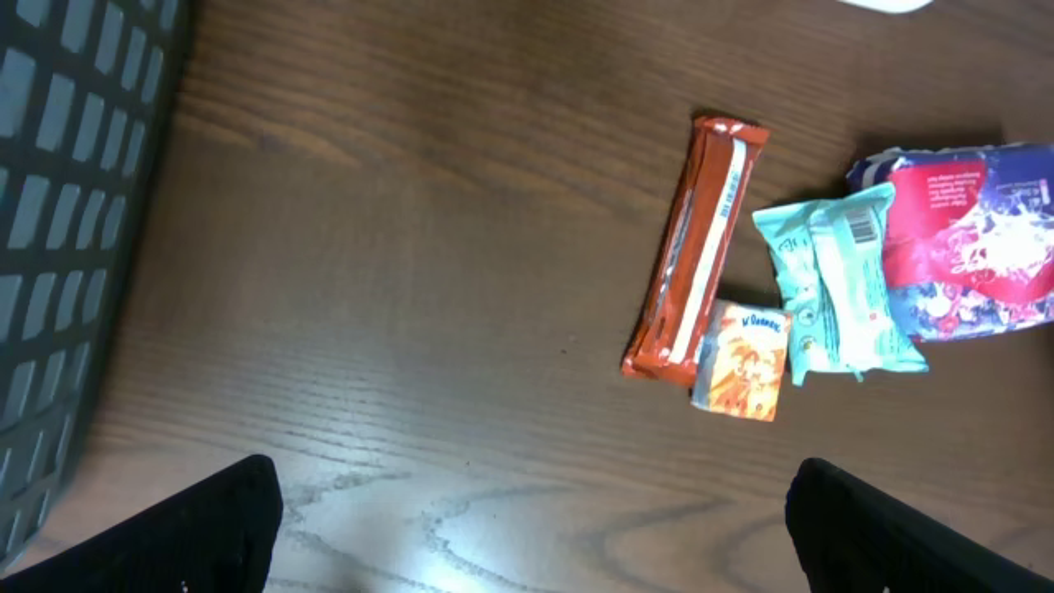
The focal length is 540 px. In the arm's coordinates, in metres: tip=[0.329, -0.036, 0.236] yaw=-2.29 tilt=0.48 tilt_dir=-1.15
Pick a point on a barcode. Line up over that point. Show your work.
Barcode: pixel (858, 216)
Going straight down, the gripper lands at: (443, 342)
Gap right in the picture: about 0.258 m
Gap up in the picture: about 0.083 m
Picture right, in the arm's axes = (cos(yaw), sin(yaw)) = (cos(-2.29), sin(-2.29)) = (-0.659, -0.752)
Picture up, in the arm's axes = (-sin(yaw), cos(yaw)) = (0.752, -0.659)
Move = gap right * picture right + gap up * picture up = 0.258 * (-0.659, -0.752) + 0.083 * (0.752, -0.659) = (-0.108, -0.249) m
Goal = tip + move = (0.329, -0.036) + (-0.108, -0.249) = (0.221, -0.285) m
Distance to move = sqrt((-0.108)^2 + (-0.249)^2) = 0.271 m
Lined up to begin with (within 0.02 m)? 0.271 >= 0.02, so no
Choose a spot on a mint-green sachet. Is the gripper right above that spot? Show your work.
Mint-green sachet: pixel (825, 233)
Going straight down, the gripper lands at: (443, 342)
Gap right in the picture: about 0.241 m
Gap up in the picture: about 0.073 m
Picture right, in the arm's axes = (cos(yaw), sin(yaw)) = (cos(-2.29), sin(-2.29)) = (-0.659, -0.752)
Picture up, in the arm's axes = (-sin(yaw), cos(yaw)) = (0.752, -0.659)
Move = gap right * picture right + gap up * picture up = 0.241 * (-0.659, -0.752) + 0.073 * (0.752, -0.659) = (-0.104, -0.229) m
Goal = tip + move = (0.329, -0.036) + (-0.104, -0.229) = (0.225, -0.265) m
Distance to move = sqrt((-0.104)^2 + (-0.229)^2) = 0.252 m
Lined up (within 0.02 m)? 0.252 >= 0.02, so no
